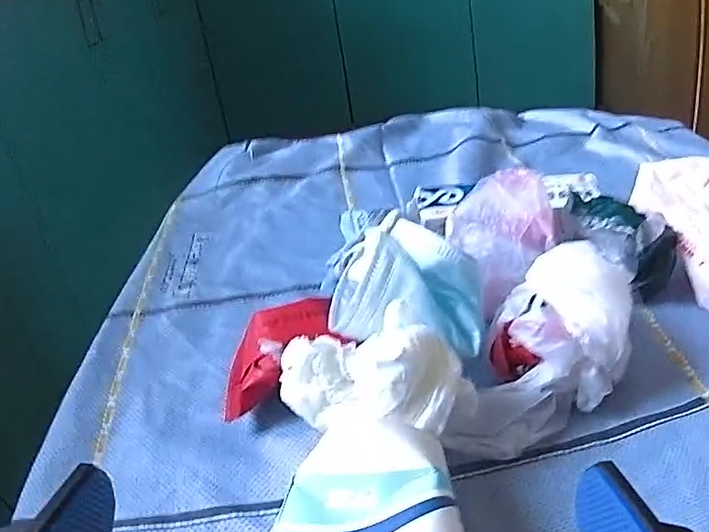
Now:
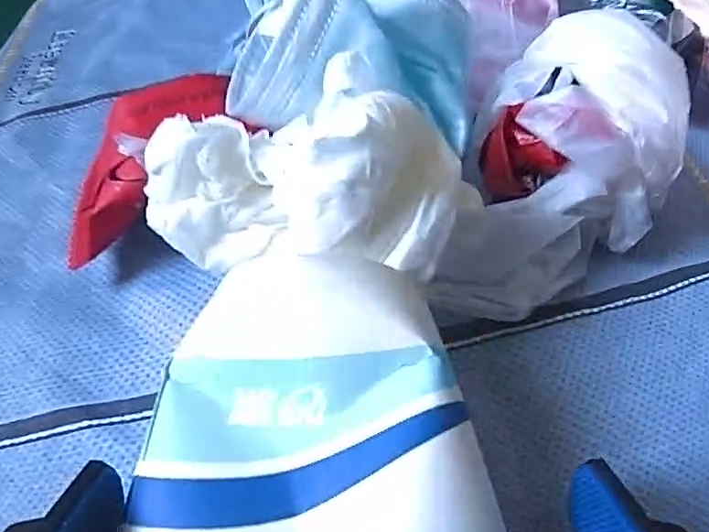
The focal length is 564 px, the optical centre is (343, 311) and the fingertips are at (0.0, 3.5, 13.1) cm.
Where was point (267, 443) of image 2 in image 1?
[344, 516]
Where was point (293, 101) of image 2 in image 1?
[369, 325]
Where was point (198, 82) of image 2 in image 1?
[310, 303]
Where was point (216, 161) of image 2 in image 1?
[323, 365]
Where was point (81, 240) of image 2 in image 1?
[234, 404]
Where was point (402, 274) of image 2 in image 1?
[424, 431]
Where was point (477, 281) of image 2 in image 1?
[481, 435]
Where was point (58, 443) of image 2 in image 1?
[214, 526]
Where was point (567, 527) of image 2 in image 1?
out of view
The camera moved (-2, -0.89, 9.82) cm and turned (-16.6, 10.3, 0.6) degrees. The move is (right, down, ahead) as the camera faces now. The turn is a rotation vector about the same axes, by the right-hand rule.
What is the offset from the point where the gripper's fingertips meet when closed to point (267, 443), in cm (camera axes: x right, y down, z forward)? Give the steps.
Same point in image 1: (344, 516)
Lens distortion: too large to triangulate
Depth ≈ 10.2 cm
Right of the camera = (x - centre x) × depth / focal length = (267 - 343) × 10.2 / 564 = -1.4 cm
Down from the camera = (y - centre y) × depth / focal length = (443 - 311) × 10.2 / 564 = 2.4 cm
From the fingertips = (right, down, depth) - fingertips = (-1.4, 2.4, 10.2) - (0.0, 3.5, 13.1) = (-1.4, -1.1, -2.9) cm
Between the fingers? maybe
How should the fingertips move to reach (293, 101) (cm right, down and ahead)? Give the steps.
Same point in image 1: (369, 325)
Lens distortion: too large to triangulate
Depth ≈ 14.5 cm
Right of the camera ≈ -1.4 cm
Down from the camera ≈ -5.7 cm
From the fingertips = (right, down, depth) - fingertips = (-1.4, -5.7, 14.5) - (0.0, 3.5, 13.1) = (-1.4, -9.2, 1.4) cm
Between the fingers? no
